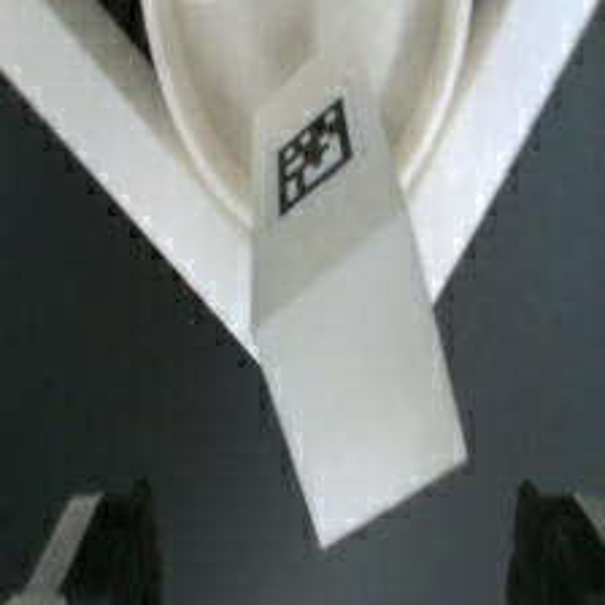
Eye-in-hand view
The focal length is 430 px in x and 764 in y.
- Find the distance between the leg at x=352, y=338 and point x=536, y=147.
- 4.7 inches
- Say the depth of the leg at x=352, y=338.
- 3.5 inches
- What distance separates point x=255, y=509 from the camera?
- 8.6 inches
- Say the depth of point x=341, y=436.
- 3.7 inches
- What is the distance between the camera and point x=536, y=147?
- 6.7 inches
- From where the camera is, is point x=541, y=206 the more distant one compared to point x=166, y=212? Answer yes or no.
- yes
